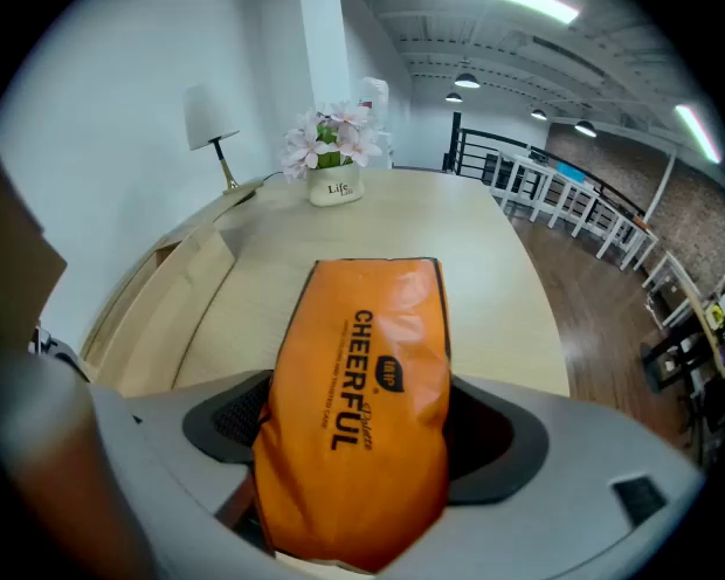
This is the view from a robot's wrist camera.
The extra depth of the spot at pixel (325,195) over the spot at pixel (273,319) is 158 mm.
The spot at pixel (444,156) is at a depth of 3702 mm.
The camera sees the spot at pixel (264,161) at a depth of 758 mm.
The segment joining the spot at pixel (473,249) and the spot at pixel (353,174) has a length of 264 mm.
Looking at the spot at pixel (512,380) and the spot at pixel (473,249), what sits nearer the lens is the spot at pixel (512,380).
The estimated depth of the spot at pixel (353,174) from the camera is 317 mm.
